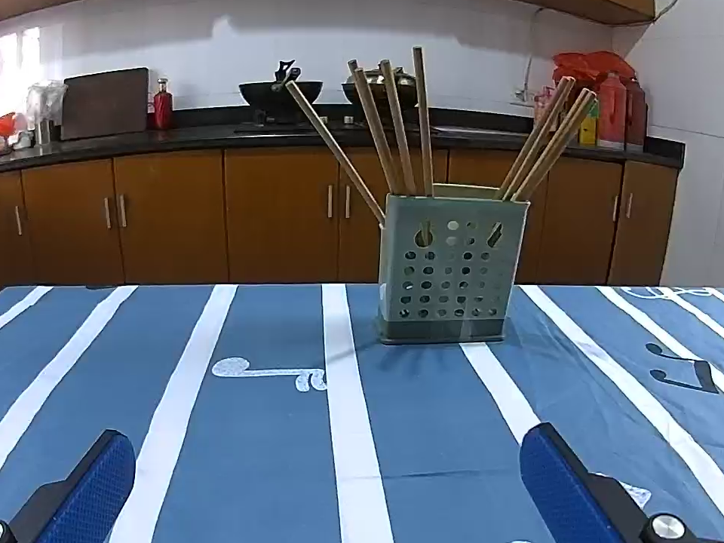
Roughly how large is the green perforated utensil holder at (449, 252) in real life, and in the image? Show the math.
Actual size ≈ 15.5 cm
Edge pixels: (451, 342), (455, 185)
Apparent size = √((455 − 451)² + (342 − 185)²) = 157 px
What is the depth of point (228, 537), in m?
0.228
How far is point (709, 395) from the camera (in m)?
0.334
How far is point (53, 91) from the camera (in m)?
1.657
